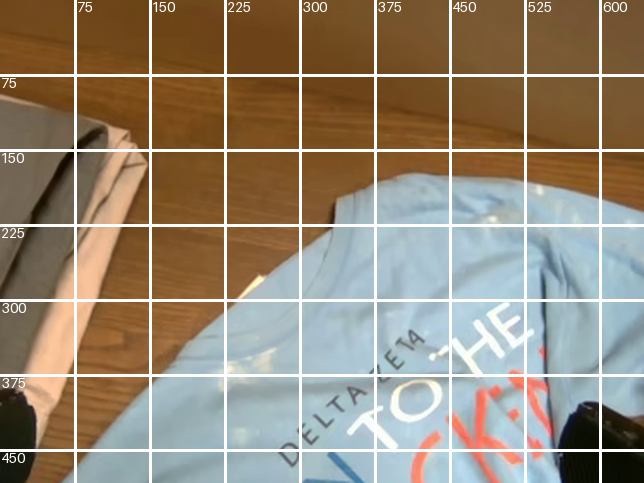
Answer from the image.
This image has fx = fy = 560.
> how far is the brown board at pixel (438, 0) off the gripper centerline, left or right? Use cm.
Right: 9.8 cm.
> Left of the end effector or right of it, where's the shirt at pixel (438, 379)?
Right.
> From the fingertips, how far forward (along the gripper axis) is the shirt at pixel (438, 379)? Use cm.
About 25.1 cm.
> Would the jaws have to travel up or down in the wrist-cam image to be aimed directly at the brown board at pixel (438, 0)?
Up.
